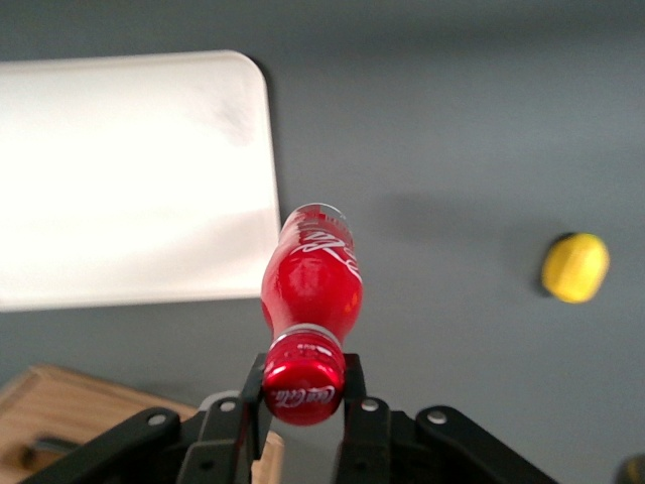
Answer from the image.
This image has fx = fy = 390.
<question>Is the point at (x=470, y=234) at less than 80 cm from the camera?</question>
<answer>Yep</answer>
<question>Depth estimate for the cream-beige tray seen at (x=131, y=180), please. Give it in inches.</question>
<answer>16.8 in</answer>
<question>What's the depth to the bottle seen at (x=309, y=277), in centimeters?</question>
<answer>17.2 cm</answer>
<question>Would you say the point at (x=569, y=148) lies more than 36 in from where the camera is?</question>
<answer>Nope</answer>
